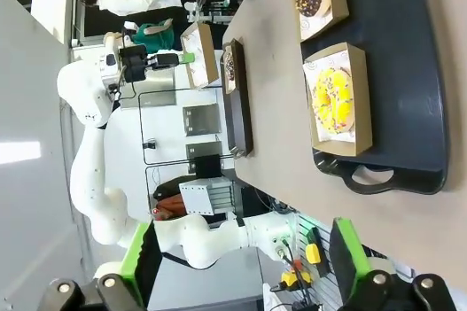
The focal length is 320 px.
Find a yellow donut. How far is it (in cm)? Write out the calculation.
Location: (334, 106)
Edges: (333, 69), (333, 133)
Size in pixels = 133 − 69 = 64 px
Physical size ≈ 9.0 cm
Distance = focal length × physical size / size in pixels = 320 × 9.0 / 64 = 45.0 cm
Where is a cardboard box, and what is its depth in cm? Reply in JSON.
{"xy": [363, 131], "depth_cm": 38.6}
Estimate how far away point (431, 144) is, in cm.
29.3
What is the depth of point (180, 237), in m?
1.07
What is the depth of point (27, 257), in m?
2.29
